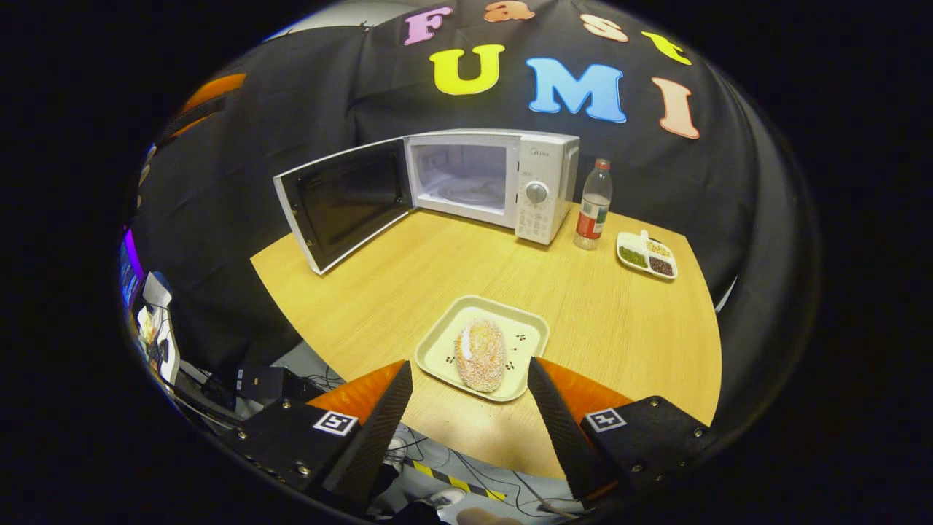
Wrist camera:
Check whether the oval sprinkled bread measures more than 3 cm from side to side. Yes or no? Answer: yes
So how far away from us is the small divided snack dish in this picture? Tell me briefly. Answer: 40.7 cm.
Between the pale square plate at (441, 343) and the plastic bottle at (594, 208), how far is it? Tell me briefly. Answer: ~39.3 cm
